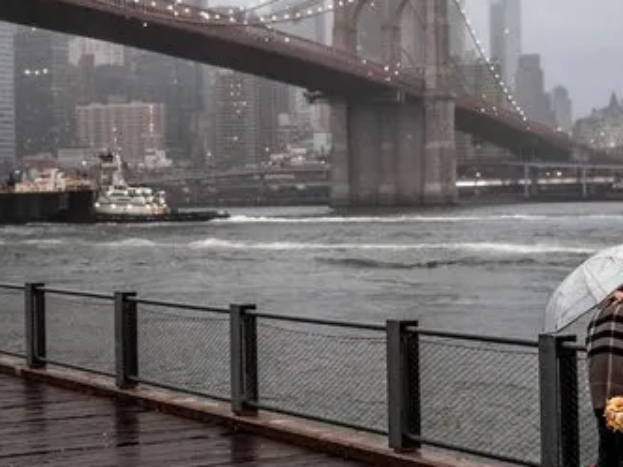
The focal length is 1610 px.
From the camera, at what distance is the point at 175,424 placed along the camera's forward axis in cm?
1154

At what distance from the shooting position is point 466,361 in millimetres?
24951

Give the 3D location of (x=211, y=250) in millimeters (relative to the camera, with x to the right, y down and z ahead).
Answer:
(-4430, 745, 70809)

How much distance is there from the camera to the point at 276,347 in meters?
17.7

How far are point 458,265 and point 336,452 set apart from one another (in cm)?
4626

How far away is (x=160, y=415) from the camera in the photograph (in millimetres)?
12030

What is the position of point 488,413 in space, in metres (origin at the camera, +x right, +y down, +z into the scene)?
(2.08, 2.12, 19.02)

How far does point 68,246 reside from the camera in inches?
2986

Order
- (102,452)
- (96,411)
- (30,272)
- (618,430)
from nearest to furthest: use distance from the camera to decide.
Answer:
1. (618,430)
2. (102,452)
3. (96,411)
4. (30,272)

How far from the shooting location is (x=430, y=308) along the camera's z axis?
38326mm

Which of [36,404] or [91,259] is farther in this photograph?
[91,259]

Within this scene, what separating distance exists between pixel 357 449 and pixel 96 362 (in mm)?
8669

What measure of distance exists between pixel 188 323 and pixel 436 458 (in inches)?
614

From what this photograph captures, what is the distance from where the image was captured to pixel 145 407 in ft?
40.7

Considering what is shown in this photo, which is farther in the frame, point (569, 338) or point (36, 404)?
point (36, 404)

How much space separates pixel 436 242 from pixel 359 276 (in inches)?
876

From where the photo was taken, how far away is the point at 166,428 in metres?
11.4

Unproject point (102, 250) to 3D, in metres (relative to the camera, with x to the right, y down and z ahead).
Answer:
(-9.44, 0.76, 72.32)

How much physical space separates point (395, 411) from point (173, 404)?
2.76m

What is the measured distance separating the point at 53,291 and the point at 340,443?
4393 mm

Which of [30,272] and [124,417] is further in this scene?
[30,272]

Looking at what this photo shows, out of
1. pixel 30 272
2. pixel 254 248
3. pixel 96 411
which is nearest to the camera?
pixel 96 411

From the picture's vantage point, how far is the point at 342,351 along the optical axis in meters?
22.7
